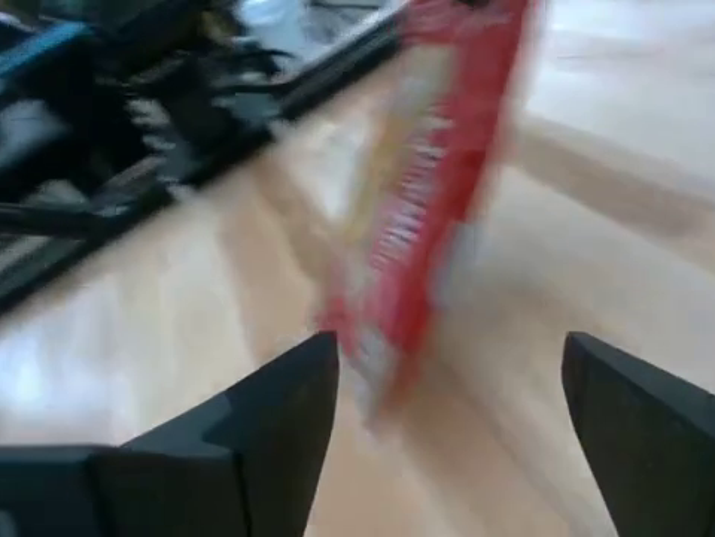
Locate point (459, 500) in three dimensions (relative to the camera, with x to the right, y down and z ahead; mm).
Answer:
(34, 77, 156)

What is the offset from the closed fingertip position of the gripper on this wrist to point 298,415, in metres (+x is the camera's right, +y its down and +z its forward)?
(-0.032, 0.005, -0.027)

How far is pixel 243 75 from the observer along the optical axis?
49.3cm

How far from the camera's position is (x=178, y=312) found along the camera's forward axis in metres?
0.329

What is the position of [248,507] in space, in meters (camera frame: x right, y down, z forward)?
(-0.014, 0.031, 0.063)

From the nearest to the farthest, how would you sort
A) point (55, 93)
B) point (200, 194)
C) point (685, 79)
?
point (685, 79)
point (200, 194)
point (55, 93)

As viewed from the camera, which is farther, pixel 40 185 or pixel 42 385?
pixel 40 185

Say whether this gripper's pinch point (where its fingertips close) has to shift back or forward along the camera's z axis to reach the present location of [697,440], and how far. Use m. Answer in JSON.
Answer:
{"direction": "back", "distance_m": 0.049}

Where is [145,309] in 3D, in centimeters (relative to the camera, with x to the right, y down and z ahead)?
(-14.6, 2.9, 35.3)

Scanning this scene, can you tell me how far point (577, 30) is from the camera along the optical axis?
0.340 metres

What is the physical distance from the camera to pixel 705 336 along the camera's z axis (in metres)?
0.151

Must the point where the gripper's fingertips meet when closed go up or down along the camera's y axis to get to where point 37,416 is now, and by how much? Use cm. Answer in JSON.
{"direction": "down", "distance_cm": 7.3}

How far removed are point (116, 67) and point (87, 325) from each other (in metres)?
0.218

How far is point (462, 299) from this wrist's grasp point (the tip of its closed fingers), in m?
0.112

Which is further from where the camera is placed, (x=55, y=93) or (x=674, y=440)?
(x=55, y=93)

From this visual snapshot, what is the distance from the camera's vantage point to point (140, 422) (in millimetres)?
267

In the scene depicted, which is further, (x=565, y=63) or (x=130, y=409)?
(x=565, y=63)

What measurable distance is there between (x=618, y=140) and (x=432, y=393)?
16.3 centimetres

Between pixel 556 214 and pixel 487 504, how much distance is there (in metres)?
0.136

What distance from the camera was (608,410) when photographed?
0.081 metres

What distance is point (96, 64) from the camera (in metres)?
0.733

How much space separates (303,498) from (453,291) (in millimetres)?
151

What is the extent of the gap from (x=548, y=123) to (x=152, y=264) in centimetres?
31.1

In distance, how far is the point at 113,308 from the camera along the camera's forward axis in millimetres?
379

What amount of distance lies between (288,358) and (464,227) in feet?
0.285

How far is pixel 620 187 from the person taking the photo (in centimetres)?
21.5

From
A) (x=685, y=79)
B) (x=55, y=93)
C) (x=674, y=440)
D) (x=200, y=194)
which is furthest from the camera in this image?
(x=55, y=93)
